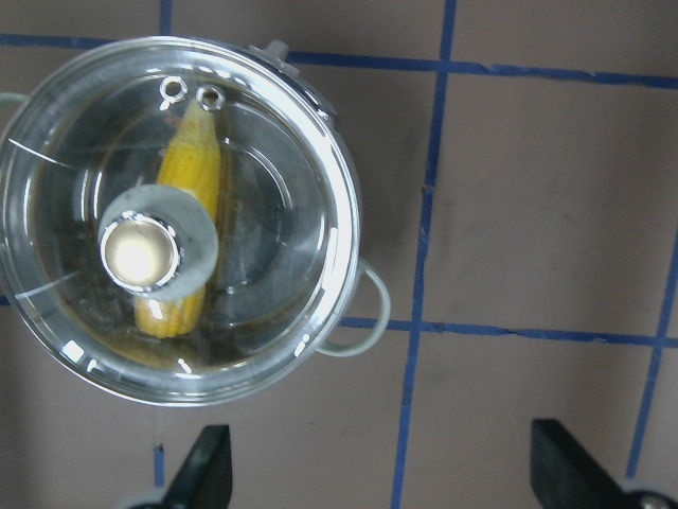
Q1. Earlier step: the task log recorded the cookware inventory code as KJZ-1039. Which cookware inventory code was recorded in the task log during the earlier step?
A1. KJZ-1039

Q2. need distance the lid at pixel 264,211 to the corn at pixel 190,158
A2. 78 mm.

Q3. how far away is the corn at pixel 190,158 from the camera in this shot
A3. 363 mm.

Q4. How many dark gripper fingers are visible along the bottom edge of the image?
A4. Two dark gripper fingers are visible.

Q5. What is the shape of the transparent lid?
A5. The transparent lid is circular.

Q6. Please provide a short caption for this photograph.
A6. A corn cob is visible through the transparent lid of a pot resting on a brown surface marked with blue lines.

